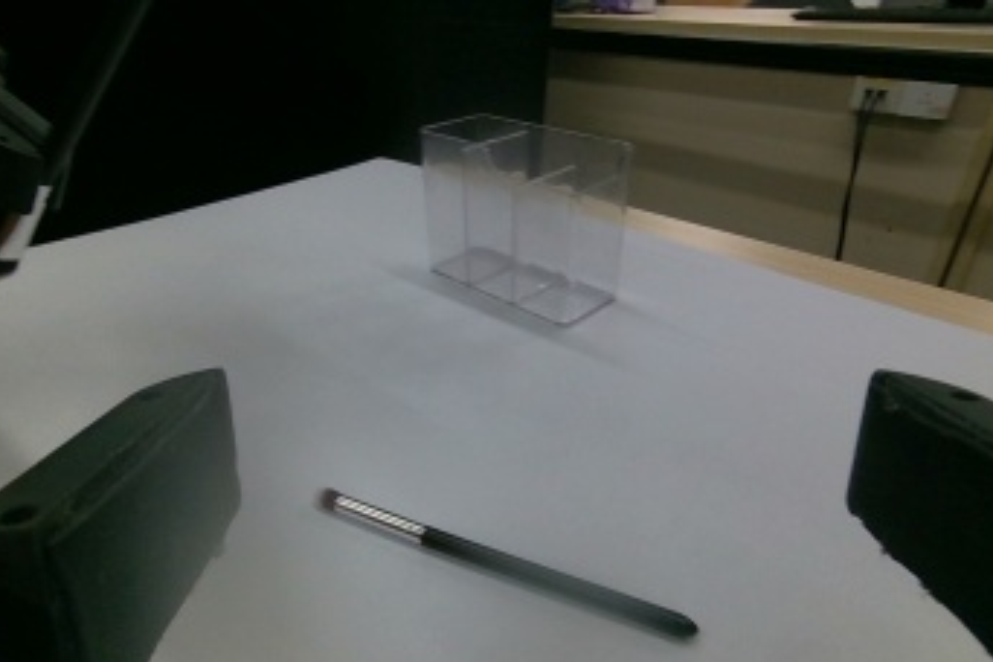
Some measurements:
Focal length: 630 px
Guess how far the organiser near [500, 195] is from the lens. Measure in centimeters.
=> 37.5
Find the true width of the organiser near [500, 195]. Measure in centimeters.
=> 12.9
